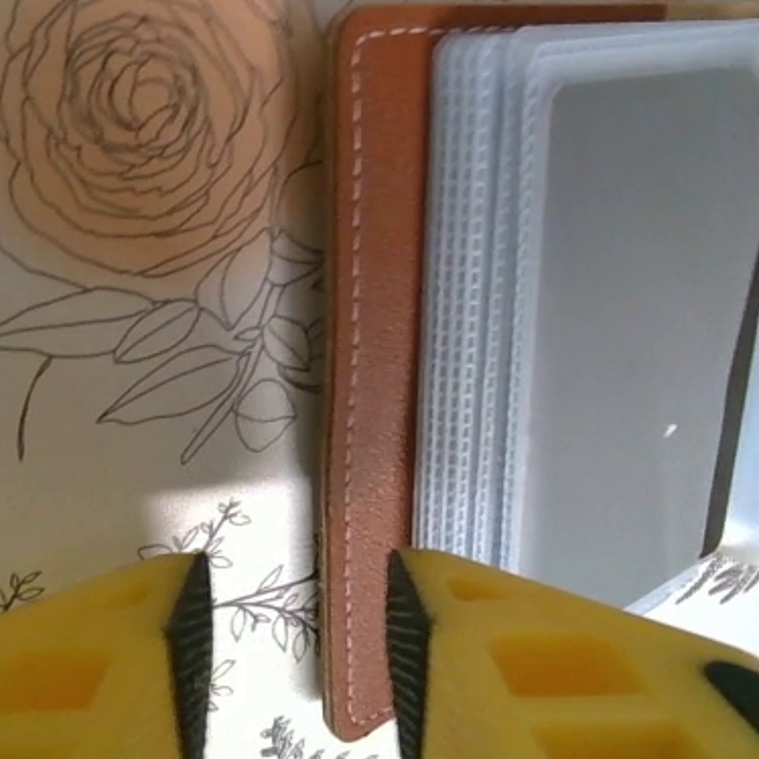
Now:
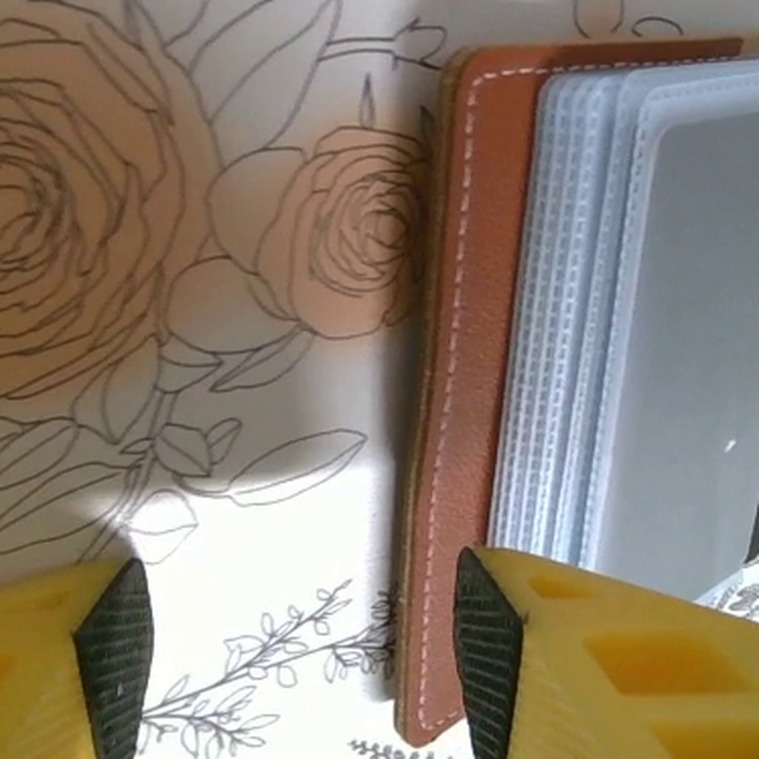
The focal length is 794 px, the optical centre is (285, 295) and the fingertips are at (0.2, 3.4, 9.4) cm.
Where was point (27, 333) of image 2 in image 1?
[162, 216]
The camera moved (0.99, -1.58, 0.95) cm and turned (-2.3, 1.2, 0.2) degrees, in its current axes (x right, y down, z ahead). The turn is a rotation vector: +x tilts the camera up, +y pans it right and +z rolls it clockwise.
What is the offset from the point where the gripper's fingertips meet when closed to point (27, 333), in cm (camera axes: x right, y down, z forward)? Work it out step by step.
In image 1: (162, 216)
Lens distortion: small
Corrected for the turn = (162, 216) rotated by (2.3, -1.2, -0.2) degrees = (144, 184)
Parallax in y = 184 - 333 = -149 px
Pixels from centre = 184 - 295 = -111 px
Depth = (focal length * move down - pixels from centre * move ahead) / parallax = (794 * (-1.58) - (-111) * 0.95) / (-149) = (-1254.52 - (-105.45)) / (-149) = -1149.07 / (-149) = 7.7 cm
Right of the camera = (x - centre x) * depth / focal length = (27 - 285) * 7.7 / 794 = -2.5 cm
Down from the camera = (y - centre y) * depth / focal length = (333 - 295) * 7.7 / 794 = 0.4 cm
From the fingertips = (right, down, depth) - fingertips = (-2.5, 0.4, 7.7) - (0.2, 3.4, 9.4) = (-2.7, -3.0, -1.7) cm
Between the fingers? no
